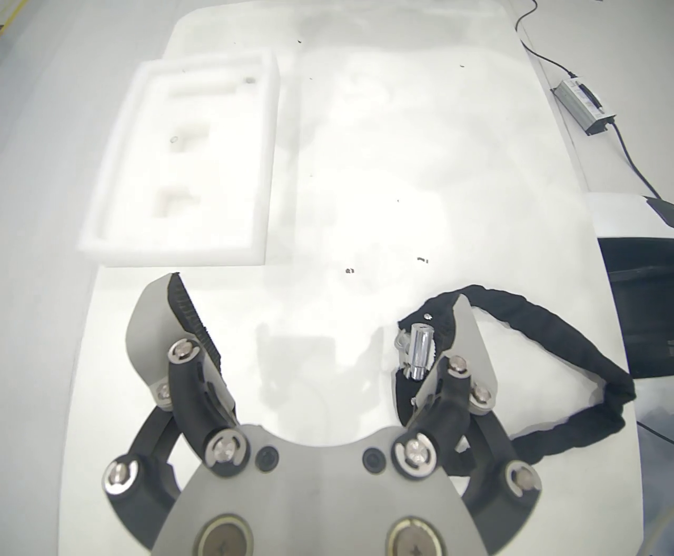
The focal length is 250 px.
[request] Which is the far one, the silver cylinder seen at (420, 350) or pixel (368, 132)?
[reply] pixel (368, 132)
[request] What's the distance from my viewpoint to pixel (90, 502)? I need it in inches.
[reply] 8.9
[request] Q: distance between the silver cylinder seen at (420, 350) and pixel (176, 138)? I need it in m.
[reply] 0.369
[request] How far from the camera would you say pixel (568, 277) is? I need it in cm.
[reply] 26.1
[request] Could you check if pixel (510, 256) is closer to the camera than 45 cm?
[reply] yes
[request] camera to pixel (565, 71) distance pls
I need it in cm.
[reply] 112.5
